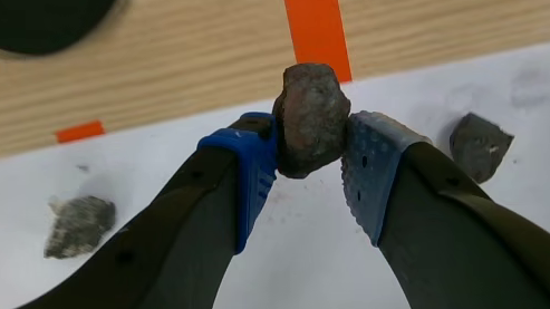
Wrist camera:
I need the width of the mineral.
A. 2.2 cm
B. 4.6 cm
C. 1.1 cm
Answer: A. 2.2 cm
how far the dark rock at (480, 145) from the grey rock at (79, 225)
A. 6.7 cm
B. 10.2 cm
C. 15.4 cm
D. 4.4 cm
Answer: C. 15.4 cm
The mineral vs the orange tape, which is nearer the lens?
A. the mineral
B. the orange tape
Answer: A. the mineral
